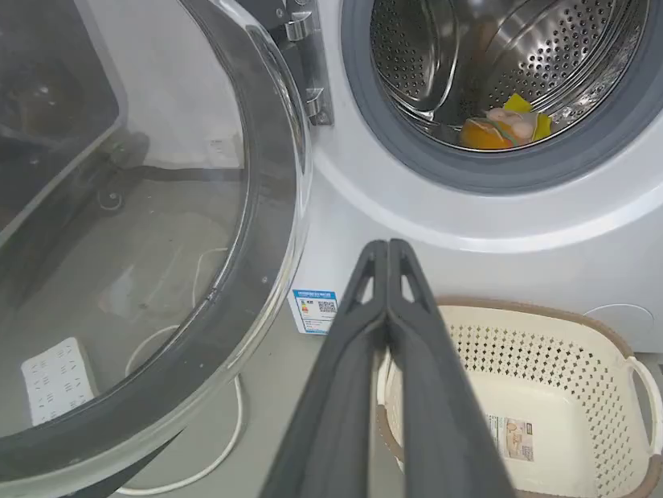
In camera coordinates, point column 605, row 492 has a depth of 41.9 cm.
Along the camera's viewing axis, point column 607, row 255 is 44.7 cm out.
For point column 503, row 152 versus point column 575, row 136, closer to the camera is point column 575, row 136.
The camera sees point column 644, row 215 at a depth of 39.9 cm.
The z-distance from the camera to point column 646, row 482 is 33.2 cm.
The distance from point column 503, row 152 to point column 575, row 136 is 9.0 cm.
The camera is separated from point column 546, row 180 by 42.4 cm.
